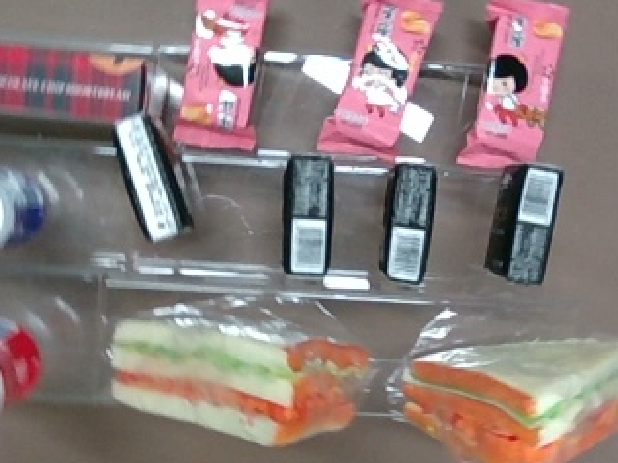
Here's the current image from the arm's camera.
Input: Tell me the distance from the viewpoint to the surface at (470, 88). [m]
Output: Depth: 0.601m.
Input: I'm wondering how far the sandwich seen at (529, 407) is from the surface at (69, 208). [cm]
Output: Estimated: 38.1cm.
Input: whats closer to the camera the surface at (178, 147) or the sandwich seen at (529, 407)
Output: Going with the sandwich seen at (529, 407).
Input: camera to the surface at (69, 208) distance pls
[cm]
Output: 57.9cm or so.
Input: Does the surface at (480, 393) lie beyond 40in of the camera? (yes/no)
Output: No.
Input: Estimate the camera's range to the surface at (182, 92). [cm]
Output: Somewhere near 58.7cm.
